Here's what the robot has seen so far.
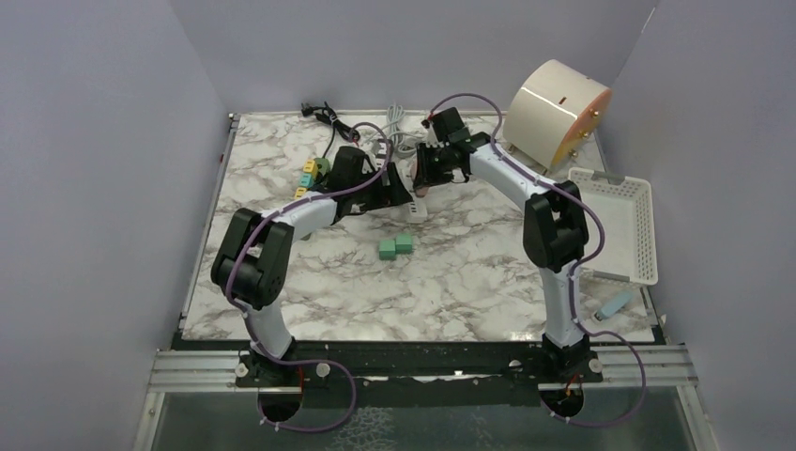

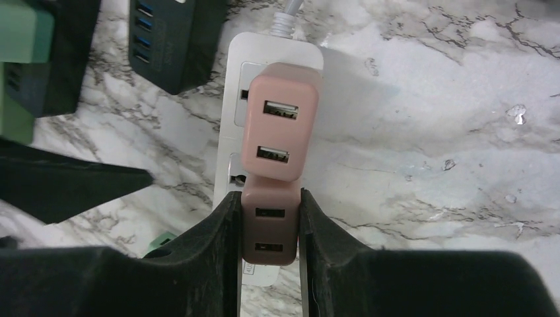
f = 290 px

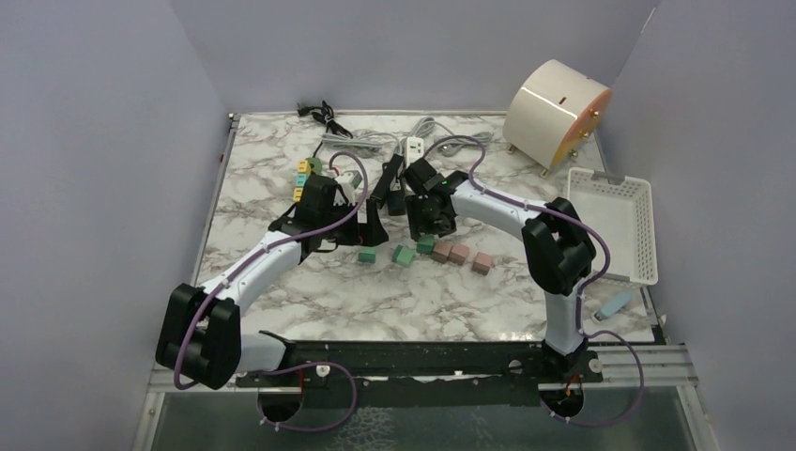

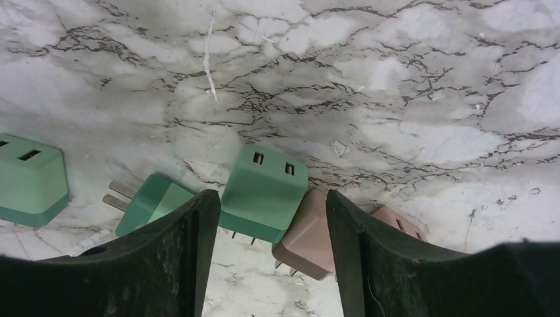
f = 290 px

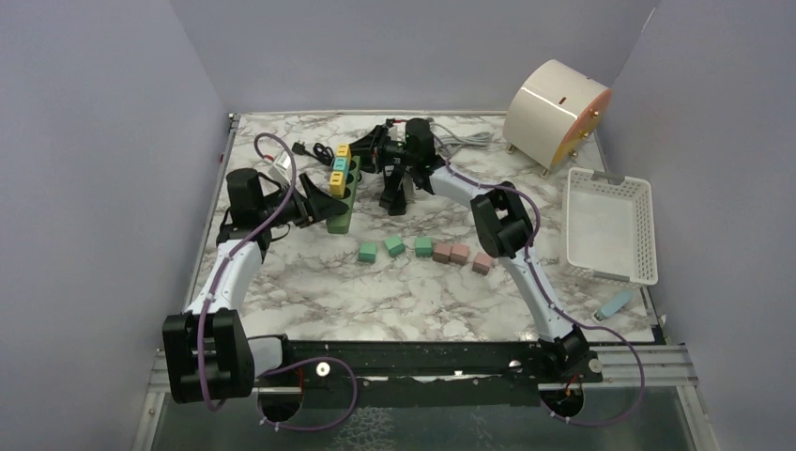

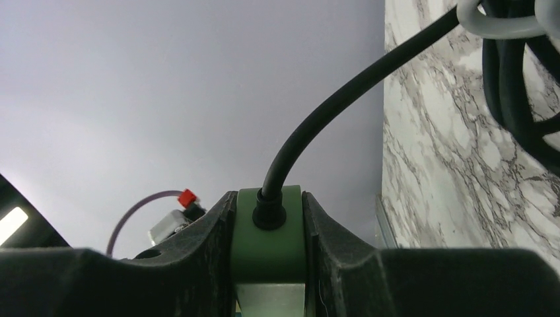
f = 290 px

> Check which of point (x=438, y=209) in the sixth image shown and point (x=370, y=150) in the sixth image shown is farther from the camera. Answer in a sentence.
The more distant is point (x=370, y=150) in the sixth image shown.
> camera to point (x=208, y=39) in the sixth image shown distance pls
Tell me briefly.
Roughly 19.4 inches from the viewpoint.
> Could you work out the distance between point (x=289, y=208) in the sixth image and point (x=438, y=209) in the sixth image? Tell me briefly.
Estimated: 11.0 inches.
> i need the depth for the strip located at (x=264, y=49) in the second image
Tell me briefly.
Close to 5.5 inches.
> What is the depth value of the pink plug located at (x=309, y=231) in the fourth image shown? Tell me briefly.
Looks like 6.4 inches.
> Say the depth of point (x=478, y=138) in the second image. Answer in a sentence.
I'd estimate 6.8 inches.
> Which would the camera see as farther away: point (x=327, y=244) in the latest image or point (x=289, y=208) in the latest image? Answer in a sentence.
Point (x=289, y=208) in the latest image is further.
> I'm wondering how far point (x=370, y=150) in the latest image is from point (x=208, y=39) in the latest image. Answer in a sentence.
My estimate is 15.4 inches.
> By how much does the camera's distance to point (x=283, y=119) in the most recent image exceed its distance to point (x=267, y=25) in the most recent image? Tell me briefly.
By about 4.2 inches.
